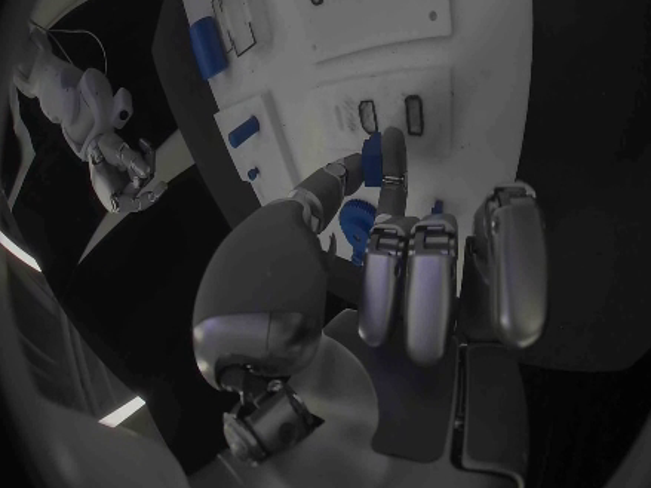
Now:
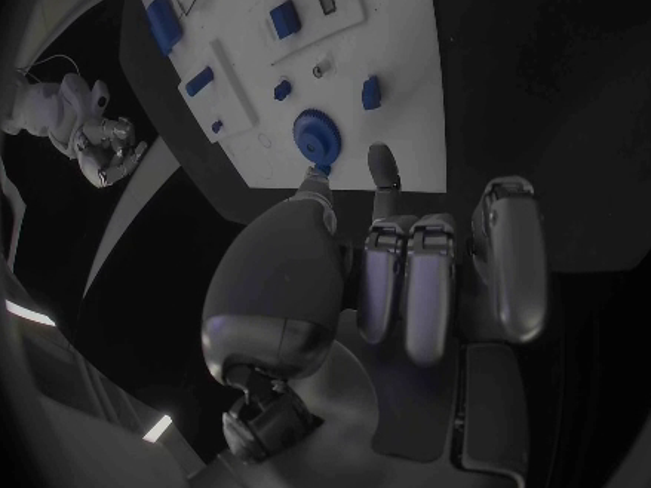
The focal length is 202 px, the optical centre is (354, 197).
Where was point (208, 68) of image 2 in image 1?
[254, 118]
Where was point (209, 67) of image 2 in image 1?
[256, 117]
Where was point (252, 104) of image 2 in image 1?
[298, 169]
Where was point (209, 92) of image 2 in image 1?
[251, 140]
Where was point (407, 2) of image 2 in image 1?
[494, 151]
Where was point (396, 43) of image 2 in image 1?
[471, 183]
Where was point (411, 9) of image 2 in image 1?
[495, 159]
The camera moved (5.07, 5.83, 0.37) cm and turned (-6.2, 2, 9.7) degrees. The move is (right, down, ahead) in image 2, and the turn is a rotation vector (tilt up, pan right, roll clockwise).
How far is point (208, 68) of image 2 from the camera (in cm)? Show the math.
Match in image 1: (254, 118)
Lens distortion: too large to triangulate
Depth ≈ 20.1 cm
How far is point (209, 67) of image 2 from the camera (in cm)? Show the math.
Match in image 1: (256, 117)
Lens distortion: too large to triangulate
Depth ≈ 20.3 cm
